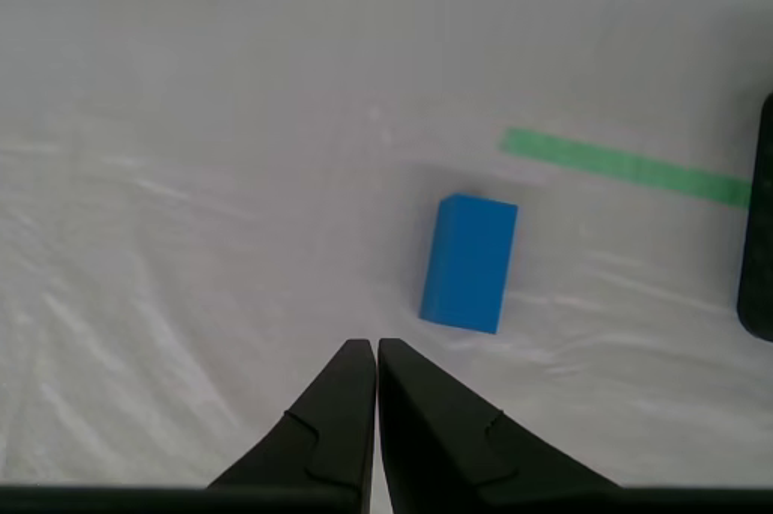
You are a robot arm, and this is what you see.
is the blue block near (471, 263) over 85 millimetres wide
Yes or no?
no

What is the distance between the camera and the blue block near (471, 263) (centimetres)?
35.6 centimetres

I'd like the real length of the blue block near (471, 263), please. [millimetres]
79 millimetres

